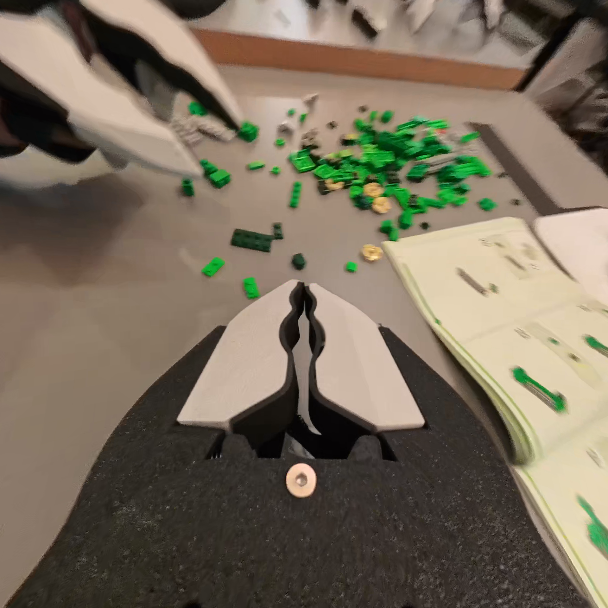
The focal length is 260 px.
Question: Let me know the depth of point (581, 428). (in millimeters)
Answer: 170 millimeters

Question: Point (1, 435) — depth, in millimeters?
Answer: 130 millimeters

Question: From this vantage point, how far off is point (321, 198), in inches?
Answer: 9.8 inches

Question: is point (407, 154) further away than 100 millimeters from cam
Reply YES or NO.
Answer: YES

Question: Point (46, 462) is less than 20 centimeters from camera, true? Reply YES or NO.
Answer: YES

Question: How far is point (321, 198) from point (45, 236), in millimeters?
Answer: 218 millimeters

